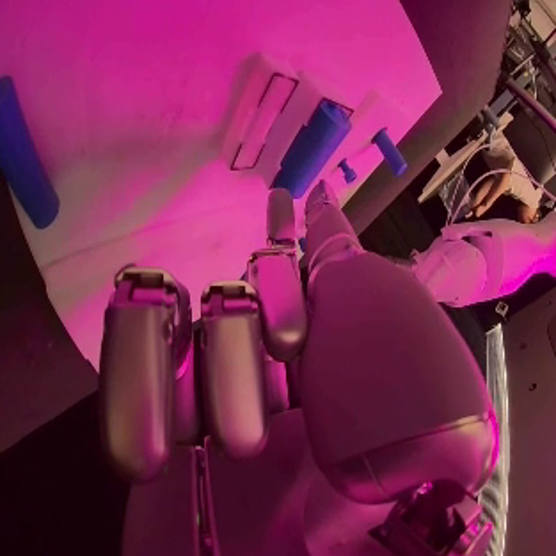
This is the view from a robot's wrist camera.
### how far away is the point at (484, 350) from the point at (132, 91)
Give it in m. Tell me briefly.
Roughly 3.276 metres.

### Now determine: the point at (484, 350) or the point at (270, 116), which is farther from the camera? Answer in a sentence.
The point at (484, 350) is further away.

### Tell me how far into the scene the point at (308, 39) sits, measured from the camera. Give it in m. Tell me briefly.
0.098 metres or so.

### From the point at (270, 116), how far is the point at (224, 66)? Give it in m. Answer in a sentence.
It's about 0.034 metres.

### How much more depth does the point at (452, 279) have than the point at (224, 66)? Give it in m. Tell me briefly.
Close to 0.182 metres.

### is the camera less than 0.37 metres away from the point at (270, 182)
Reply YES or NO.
YES.

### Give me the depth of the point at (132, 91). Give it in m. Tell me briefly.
Maybe 0.075 metres.

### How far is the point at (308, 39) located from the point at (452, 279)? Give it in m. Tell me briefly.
About 0.307 metres apart.

